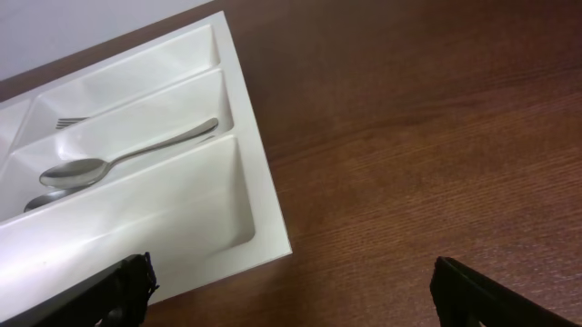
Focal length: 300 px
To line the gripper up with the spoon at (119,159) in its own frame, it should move 18.7 cm to the left and 6.0 cm down.
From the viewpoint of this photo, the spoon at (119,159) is 32.2 cm away.
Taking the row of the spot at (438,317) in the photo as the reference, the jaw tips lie above it.
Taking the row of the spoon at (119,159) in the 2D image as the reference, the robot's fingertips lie below it.
